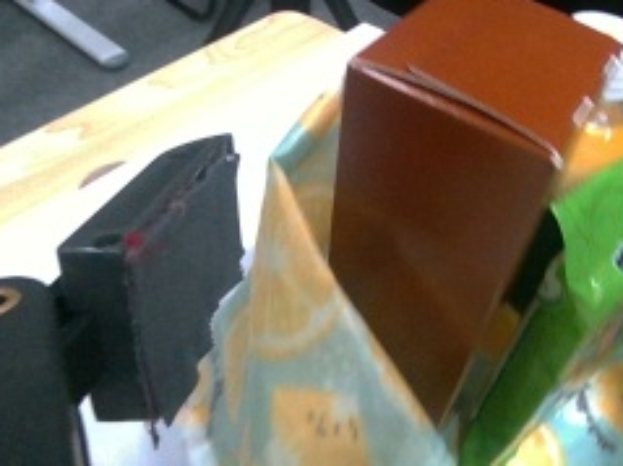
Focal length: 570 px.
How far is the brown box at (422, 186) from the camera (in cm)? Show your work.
Actual span ~ 4.6 cm
Endpoints: (339, 153), (532, 231)
Span in pixels = sqrt((532 - 339)**2 + (231 - 153)**2) = 208 px
Distance from the camera = focal length * actual span / span in pixels = 570 * 4.6 / 208 = 12.6 cm
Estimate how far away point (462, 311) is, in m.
0.139
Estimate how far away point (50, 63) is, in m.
1.369
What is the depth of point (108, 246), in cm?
6.6
